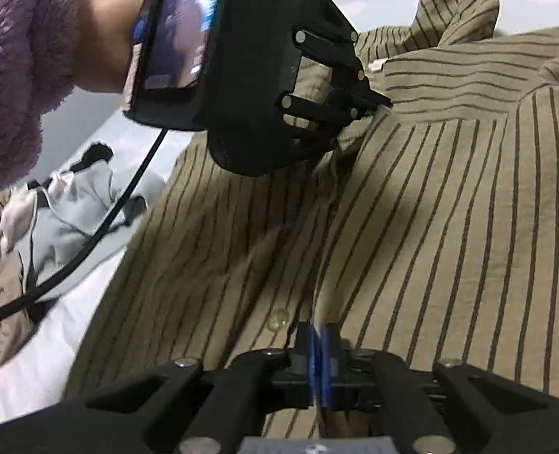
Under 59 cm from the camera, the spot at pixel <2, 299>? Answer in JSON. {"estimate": true}
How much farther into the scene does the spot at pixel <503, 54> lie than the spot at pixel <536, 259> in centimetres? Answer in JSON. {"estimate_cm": 10.9}
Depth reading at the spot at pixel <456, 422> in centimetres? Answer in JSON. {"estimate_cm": 6.7}
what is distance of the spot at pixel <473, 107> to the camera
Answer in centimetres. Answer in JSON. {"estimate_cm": 23.8}
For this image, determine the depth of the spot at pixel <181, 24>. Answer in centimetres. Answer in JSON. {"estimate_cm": 13.6}
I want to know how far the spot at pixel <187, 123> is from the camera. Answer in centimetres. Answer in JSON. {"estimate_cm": 13.1}
